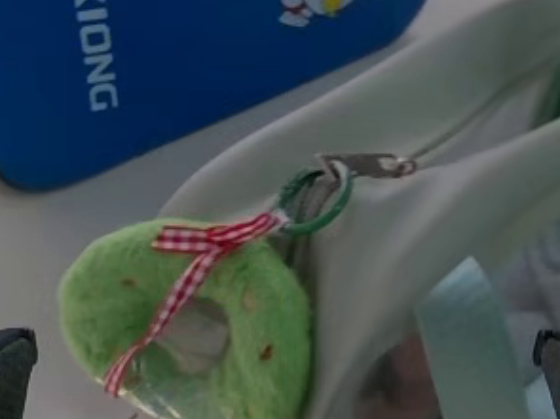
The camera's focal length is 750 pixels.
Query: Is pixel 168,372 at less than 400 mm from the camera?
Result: yep
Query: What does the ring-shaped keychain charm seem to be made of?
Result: Soft, fuzzy plush fabric
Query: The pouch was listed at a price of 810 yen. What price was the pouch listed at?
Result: The pouch was listed at 810 yen.
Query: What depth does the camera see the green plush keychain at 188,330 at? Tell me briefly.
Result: That's 193 mm.
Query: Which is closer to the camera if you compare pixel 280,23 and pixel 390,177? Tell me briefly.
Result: It's pixel 390,177.
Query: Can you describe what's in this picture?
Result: A green plush ring with a red and white checked ribbon hangs from the zipper pull of an open pale pouch, with a blue object bearing white lettering behind it.
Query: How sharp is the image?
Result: Somewhat soft and blurry
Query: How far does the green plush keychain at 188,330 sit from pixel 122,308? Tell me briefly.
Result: I get 19 mm.
